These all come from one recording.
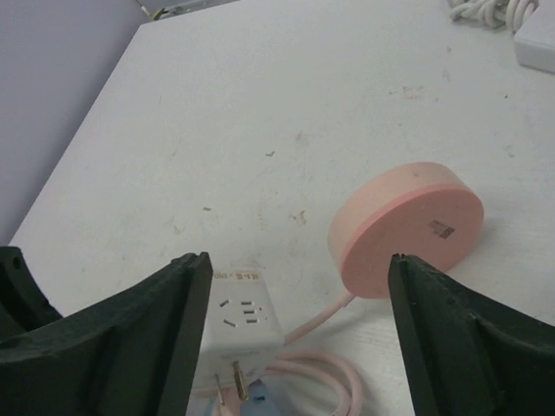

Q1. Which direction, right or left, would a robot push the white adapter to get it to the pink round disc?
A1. right

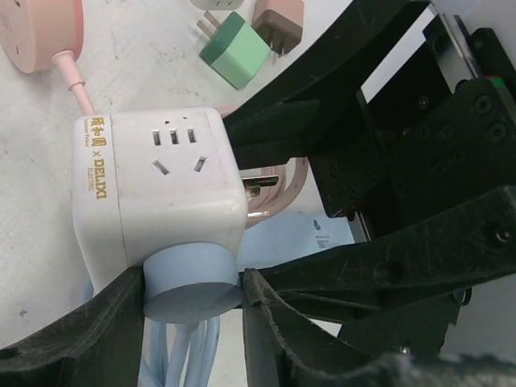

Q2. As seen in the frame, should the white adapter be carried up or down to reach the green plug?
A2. up

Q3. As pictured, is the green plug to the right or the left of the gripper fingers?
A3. right

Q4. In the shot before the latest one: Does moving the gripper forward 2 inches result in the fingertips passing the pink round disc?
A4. No

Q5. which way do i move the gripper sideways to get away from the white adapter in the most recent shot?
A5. right

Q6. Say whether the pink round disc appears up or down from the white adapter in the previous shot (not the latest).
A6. up

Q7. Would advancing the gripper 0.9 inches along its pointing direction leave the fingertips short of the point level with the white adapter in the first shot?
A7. No

